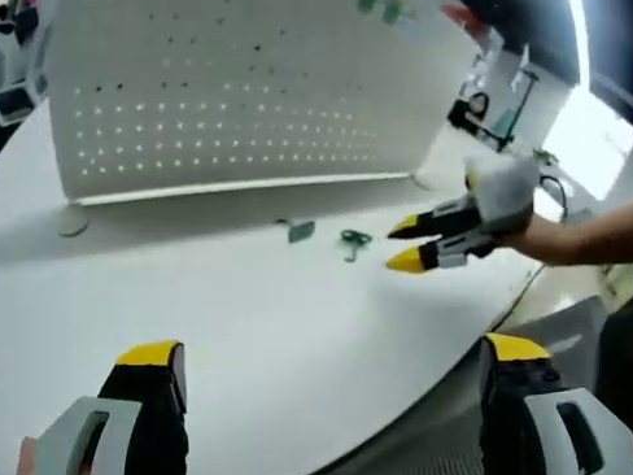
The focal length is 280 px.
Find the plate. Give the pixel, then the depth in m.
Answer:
(300, 231), 0.350 m

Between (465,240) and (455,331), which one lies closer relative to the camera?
(465,240)

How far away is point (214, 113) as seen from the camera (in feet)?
0.963

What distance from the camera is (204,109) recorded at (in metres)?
0.282

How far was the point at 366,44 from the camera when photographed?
319 mm

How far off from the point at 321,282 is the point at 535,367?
0.259 m

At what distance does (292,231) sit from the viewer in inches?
13.38

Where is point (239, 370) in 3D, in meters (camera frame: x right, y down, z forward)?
(-0.067, 0.116, 0.212)

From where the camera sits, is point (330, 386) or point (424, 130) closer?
point (330, 386)

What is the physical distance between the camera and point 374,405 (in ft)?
0.718

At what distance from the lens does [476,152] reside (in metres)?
1.257

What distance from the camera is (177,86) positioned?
0.243 metres

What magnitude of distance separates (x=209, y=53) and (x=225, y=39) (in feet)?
0.076

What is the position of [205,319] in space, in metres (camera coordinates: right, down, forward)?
(-0.104, 0.079, 0.237)

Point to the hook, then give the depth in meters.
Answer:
(356, 242), 0.388 meters

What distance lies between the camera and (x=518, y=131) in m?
3.778

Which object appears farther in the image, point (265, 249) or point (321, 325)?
point (265, 249)

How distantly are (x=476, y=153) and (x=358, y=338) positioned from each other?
1.367m

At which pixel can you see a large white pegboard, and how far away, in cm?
[235,52], 24.9 cm

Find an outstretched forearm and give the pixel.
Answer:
[611, 234]

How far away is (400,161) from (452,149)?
26.16 inches
